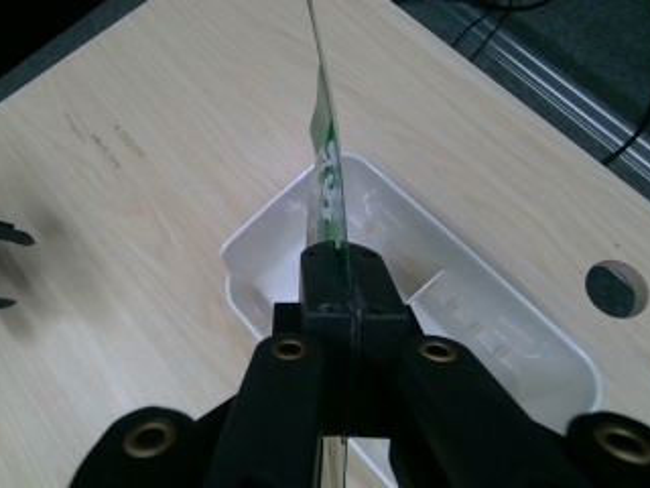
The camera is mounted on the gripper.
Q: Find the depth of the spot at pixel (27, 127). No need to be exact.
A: 447 millimeters
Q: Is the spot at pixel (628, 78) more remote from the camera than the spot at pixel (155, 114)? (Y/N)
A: Y
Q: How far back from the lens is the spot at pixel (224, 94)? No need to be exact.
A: 453 millimeters
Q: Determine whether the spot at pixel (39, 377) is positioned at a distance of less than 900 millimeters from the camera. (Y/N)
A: Y
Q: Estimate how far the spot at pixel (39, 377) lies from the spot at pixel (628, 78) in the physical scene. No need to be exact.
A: 1468 millimeters
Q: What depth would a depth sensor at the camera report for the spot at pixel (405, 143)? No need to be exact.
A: 432 millimeters
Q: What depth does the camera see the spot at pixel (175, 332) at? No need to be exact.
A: 378 millimeters
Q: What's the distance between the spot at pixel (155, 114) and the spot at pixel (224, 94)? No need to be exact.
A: 75 millimeters
